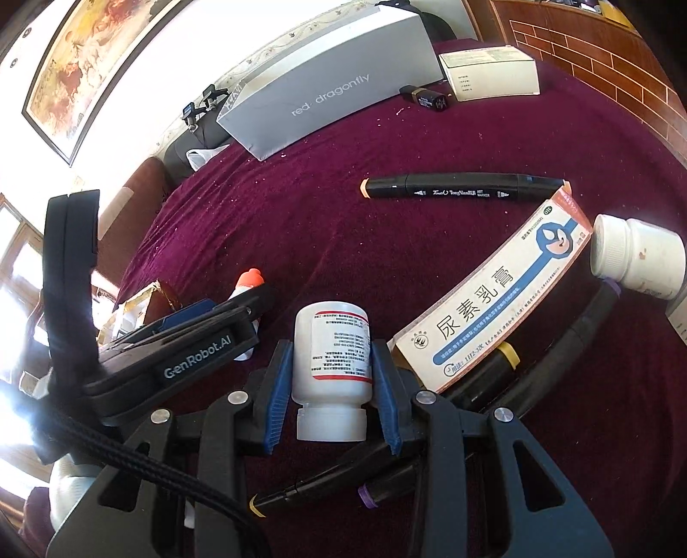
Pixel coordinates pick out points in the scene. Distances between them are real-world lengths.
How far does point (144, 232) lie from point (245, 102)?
140.8 centimetres

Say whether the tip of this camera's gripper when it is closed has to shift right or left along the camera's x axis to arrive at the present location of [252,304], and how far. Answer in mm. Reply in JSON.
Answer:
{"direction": "left", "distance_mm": 47}

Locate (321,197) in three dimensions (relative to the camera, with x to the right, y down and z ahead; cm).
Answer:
(-0.8, -7.3, 22.1)

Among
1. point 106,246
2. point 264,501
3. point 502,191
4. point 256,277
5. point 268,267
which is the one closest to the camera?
point 264,501

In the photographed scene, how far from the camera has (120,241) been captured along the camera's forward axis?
1.103 metres

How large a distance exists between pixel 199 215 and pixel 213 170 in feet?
0.527

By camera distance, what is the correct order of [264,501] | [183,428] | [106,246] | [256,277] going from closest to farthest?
[183,428] → [264,501] → [256,277] → [106,246]

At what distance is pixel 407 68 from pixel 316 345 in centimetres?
31.6

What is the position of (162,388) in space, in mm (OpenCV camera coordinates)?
(-65, 41, 82)

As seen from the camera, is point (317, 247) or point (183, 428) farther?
point (317, 247)

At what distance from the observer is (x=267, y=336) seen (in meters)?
0.168

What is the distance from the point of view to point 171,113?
3.991 feet

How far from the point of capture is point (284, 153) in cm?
32.3

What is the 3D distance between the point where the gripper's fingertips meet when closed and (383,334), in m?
0.027

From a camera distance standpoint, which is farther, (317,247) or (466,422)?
(317,247)

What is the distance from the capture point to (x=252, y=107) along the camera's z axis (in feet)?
0.862

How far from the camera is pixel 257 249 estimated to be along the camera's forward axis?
229mm

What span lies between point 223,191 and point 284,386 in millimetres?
359

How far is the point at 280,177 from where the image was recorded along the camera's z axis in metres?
0.287

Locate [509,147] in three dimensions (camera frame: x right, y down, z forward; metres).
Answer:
(0.132, -0.100, 0.144)

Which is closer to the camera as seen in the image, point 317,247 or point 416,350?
point 416,350

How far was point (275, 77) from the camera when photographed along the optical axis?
13.92 inches

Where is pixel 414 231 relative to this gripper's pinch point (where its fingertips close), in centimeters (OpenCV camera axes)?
(5.0, -6.7, 2.2)

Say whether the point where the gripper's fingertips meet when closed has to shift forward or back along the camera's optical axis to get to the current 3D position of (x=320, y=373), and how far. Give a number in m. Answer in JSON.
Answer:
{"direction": "back", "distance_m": 0.036}

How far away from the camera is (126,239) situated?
3.728 ft

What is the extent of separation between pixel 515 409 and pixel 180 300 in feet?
1.000

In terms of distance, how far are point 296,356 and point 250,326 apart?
2.7 centimetres
